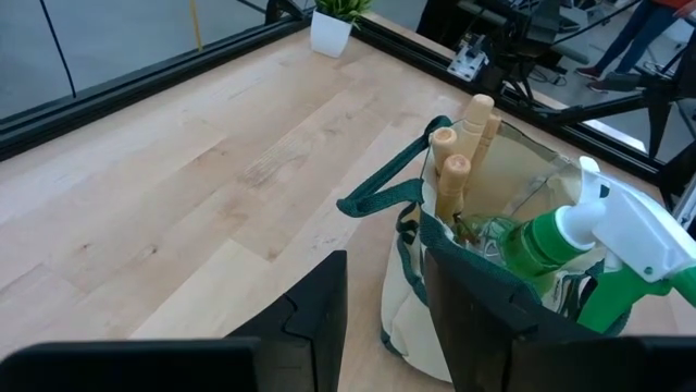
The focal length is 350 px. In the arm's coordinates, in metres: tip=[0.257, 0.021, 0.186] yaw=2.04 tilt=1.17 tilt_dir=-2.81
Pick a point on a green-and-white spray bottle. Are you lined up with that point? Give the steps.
Green-and-white spray bottle: at (631, 231)
Going straight down, the gripper lands: below the image
Gap right in the image ≈ 0.130 m
Gap up in the image ≈ 0.044 m
Image right, in the arm's axes = (cos(yaw), sin(yaw)) = (cos(2.04), sin(2.04)) = (-0.452, 0.892)
Image up, in the arm's axes = (-sin(yaw), cos(yaw)) = (-0.892, -0.452)
Move = gap right × image right + gap up × image up = 0.130 × (-0.452, 0.892) + 0.044 × (-0.892, -0.452) = (-0.098, 0.096) m
New position = tip + move = (0.257, 0.021) + (-0.098, 0.096) = (0.159, 0.117) m
Distance to move = √((-0.098)² + 0.096²) = 0.137 m
Lined up (within 0.02 m)? 0.137 ≥ 0.02, so no
